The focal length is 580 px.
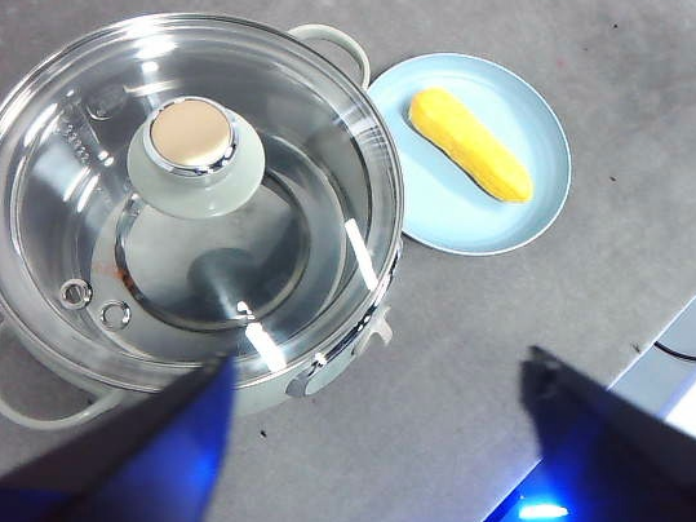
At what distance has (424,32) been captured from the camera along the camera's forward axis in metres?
0.576

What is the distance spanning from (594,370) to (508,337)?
0.254ft

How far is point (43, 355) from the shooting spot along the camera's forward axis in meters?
0.318

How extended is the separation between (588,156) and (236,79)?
1.129 feet

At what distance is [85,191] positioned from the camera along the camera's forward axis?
0.395 metres

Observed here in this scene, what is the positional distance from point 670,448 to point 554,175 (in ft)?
1.593

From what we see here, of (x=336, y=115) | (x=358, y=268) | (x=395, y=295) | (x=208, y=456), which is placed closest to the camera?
(x=208, y=456)

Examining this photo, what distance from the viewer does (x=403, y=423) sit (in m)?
0.456

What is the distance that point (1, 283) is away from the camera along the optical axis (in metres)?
0.323

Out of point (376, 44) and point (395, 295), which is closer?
point (395, 295)

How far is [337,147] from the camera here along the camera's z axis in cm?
41.2

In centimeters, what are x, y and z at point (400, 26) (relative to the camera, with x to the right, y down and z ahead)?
(5.2, -23.2, 57.4)

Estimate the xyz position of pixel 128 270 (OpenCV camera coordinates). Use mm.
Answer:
(-153, 7, 421)

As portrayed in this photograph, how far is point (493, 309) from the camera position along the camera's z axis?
1.617 feet

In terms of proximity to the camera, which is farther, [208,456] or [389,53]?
[389,53]

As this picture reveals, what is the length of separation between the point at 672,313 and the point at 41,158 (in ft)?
1.657

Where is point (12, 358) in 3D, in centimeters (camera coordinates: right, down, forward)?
(-24.3, 7.1, 44.4)

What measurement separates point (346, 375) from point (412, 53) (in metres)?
0.316

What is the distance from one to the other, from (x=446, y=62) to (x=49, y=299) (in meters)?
0.397

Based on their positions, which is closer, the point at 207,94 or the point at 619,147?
the point at 207,94

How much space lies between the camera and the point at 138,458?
3.18 inches

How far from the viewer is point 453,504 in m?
0.441

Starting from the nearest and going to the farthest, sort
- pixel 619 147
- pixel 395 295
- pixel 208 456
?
1. pixel 208 456
2. pixel 395 295
3. pixel 619 147
